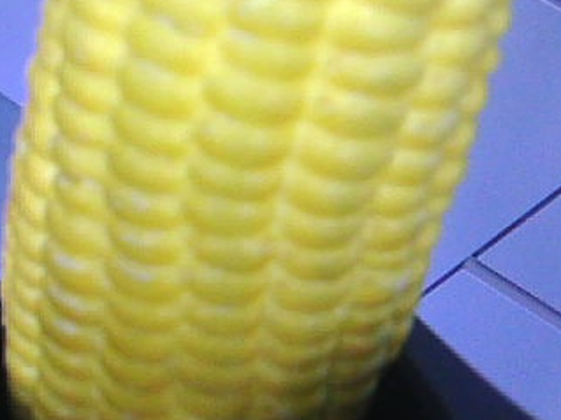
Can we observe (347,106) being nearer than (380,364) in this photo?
Yes

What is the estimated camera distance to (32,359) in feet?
0.30

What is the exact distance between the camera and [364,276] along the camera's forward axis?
0.292 ft

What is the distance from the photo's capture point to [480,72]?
84 mm

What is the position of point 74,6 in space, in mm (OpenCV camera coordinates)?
(-19, -19, 79)

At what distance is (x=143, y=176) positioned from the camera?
79mm

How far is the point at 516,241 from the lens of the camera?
656 mm

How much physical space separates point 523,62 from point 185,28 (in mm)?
469

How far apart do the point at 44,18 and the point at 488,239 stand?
2.025 feet

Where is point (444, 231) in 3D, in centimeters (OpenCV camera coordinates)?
(12.6, 1.5, 69.5)

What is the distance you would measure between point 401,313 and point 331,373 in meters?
0.01

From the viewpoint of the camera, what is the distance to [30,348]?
0.09 m

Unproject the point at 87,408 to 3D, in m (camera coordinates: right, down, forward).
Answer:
(-0.020, 0.021, 0.092)

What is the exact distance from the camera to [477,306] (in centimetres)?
77.0

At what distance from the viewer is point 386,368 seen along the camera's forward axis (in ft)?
0.32

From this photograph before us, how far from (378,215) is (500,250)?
61.2 cm

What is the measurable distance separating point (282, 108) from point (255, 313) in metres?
0.02

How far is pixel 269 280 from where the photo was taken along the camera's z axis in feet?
0.28
